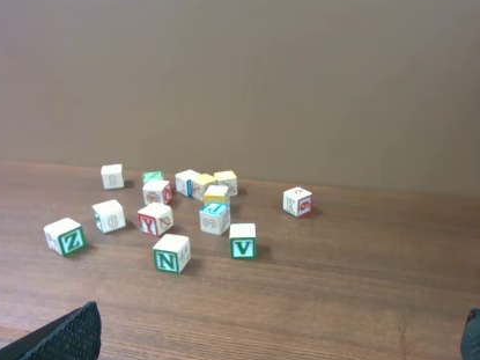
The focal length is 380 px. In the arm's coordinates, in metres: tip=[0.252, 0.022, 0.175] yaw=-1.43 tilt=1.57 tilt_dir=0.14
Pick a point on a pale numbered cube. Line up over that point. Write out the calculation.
Pale numbered cube: at (155, 214)
Spot straight below the gripper: below the image
Offset right in the image ≈ -0.157 m
Offset up in the image ≈ 0.346 m
Image right, in the arm's axes = (cos(yaw), sin(yaw)) = (cos(-1.43), sin(-1.43)) = (0.140, -0.990)
Image up, in the arm's axes = (-sin(yaw), cos(yaw)) = (0.990, 0.140)
Move = offset right × image right + offset up × image up = -0.157 × (0.140, -0.990) + 0.346 × (0.990, 0.140) = (0.321, 0.204) m
Target = tip + move = (0.252, 0.022) + (0.321, 0.204) = (0.573, 0.226) m
Distance to move = √(0.321² + 0.204²) = 0.380 m
Lined up to begin with (within 0.02 m)? 0.380 ≥ 0.02, so no
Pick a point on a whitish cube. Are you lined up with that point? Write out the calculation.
Whitish cube: at (214, 213)
Spot straight below the gripper: below the image
Offset right in the image ≈ -0.084 m
Offset up in the image ≈ 0.351 m
Image right, in the arm's axes = (cos(yaw), sin(yaw)) = (cos(-1.43), sin(-1.43)) = (0.140, -0.990)
Image up, in the arm's axes = (-sin(yaw), cos(yaw)) = (0.990, 0.140)
Move = offset right × image right + offset up × image up = -0.084 × (0.140, -0.990) + 0.351 × (0.990, 0.140) = (0.336, 0.132) m
Target = tip + move = (0.252, 0.022) + (0.336, 0.132) = (0.588, 0.154) m
Distance to move = √(0.336² + 0.132²) = 0.361 m
Lined up (within 0.02 m)? 0.361 ≥ 0.02, so no
